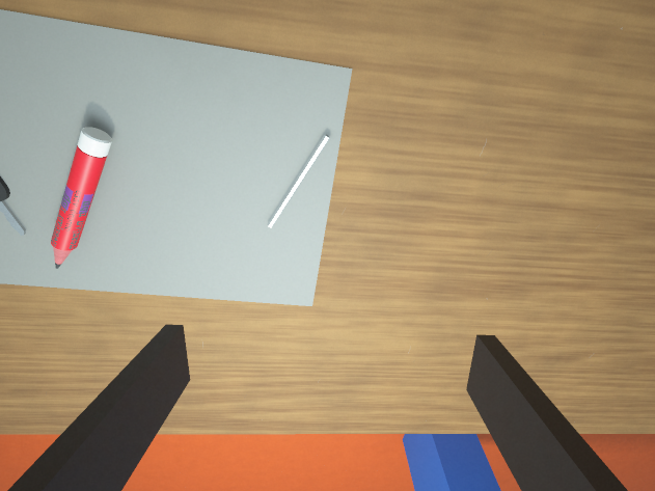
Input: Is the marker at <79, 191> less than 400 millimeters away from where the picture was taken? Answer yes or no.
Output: Yes
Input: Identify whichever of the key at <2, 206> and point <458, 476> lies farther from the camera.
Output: Point <458, 476>, by depth.
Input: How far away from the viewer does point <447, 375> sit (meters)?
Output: Around 0.376 meters.
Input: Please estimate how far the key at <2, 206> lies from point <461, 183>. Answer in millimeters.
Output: Roughly 343 millimeters.
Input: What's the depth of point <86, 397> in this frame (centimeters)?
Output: The depth is 36.1 centimeters.
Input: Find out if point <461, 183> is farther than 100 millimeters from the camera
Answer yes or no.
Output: Yes
